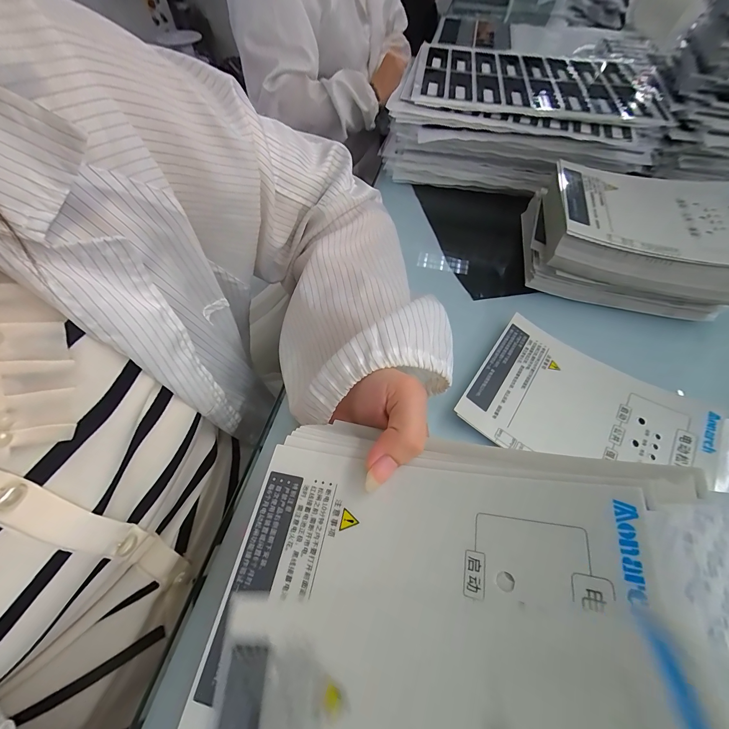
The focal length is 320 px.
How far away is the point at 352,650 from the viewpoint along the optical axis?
0.139 m

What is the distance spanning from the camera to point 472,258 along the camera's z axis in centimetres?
50.9

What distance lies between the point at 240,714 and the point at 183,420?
180 mm

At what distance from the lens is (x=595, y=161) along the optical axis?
37.5 centimetres

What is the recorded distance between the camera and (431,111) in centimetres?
36.7

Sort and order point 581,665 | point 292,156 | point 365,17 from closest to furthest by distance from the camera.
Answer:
1. point 581,665
2. point 292,156
3. point 365,17

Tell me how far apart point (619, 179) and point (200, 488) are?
53.1cm

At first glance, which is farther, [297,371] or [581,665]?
[297,371]

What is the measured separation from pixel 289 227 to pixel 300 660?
0.966 ft

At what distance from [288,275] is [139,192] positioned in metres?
0.165

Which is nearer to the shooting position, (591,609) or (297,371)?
(591,609)

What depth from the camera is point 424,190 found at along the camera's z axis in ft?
1.490

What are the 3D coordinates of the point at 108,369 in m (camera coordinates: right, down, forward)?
(-0.154, 0.003, 0.194)

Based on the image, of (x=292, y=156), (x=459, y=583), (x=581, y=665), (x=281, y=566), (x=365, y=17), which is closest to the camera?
(x=581, y=665)

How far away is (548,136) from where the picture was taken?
0.365 m

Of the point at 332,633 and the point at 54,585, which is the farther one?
the point at 54,585

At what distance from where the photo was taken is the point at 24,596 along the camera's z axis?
16.9 cm

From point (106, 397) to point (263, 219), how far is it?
0.172 m

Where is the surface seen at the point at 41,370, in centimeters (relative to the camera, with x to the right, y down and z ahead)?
(-16.4, 0.3, 16.5)

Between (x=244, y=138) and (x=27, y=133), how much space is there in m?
0.118

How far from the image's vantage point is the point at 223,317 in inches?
11.70

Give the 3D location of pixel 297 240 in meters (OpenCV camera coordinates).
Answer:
(-0.064, -0.119, 0.309)

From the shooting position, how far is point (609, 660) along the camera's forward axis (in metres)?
0.107
